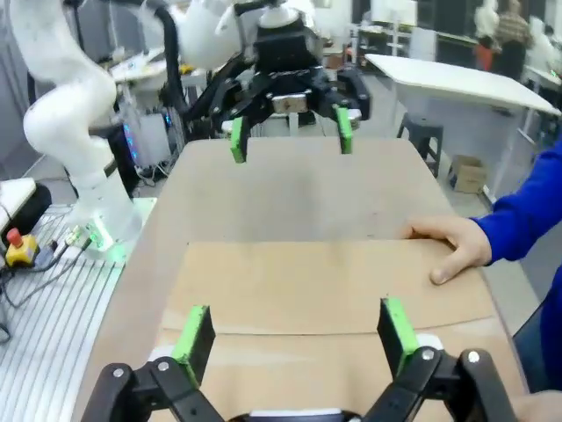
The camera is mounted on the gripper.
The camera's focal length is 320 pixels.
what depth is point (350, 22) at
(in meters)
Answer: 4.326 meters
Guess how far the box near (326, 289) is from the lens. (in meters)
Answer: 0.310 meters
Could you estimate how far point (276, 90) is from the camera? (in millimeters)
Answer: 304 millimeters
